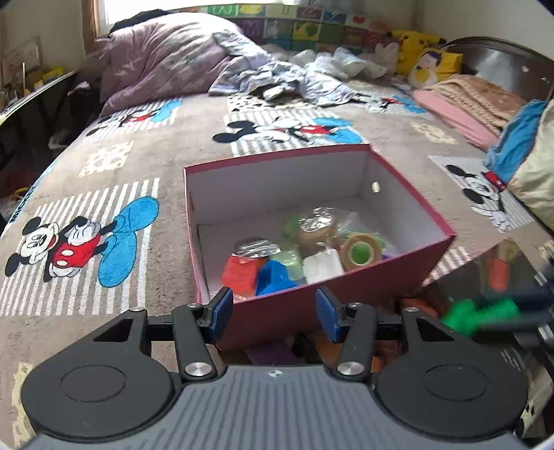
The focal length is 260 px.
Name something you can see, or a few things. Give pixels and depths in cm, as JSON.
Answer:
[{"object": "blue block", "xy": [274, 279], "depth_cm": 28.1}, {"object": "crumpled purple duvet", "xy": [166, 69], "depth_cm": 80.7}, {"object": "red cardboard box", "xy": [346, 287], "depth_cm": 21.7}, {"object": "red block", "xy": [241, 275], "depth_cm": 28.7}]

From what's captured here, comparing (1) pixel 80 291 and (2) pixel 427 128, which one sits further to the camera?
(2) pixel 427 128

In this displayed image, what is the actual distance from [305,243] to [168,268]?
18.4 centimetres

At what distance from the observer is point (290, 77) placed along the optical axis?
2.776ft

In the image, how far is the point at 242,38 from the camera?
3.106 feet

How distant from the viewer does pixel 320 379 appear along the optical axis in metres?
0.055

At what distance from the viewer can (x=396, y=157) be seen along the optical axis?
1.840 ft

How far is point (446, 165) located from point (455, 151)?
14.3cm

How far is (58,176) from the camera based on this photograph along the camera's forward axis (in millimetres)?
502

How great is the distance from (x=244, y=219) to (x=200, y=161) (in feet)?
0.682

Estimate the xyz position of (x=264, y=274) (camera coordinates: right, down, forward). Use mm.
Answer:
(-12, 49, 288)

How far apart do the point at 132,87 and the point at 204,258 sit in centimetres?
90.3

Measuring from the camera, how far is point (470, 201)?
459mm

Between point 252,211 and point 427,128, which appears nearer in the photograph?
point 252,211

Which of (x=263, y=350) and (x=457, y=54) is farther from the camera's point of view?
(x=457, y=54)

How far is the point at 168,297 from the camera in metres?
0.295

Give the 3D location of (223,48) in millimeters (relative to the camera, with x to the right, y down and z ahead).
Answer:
(-216, -773, 886)

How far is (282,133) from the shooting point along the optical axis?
611mm
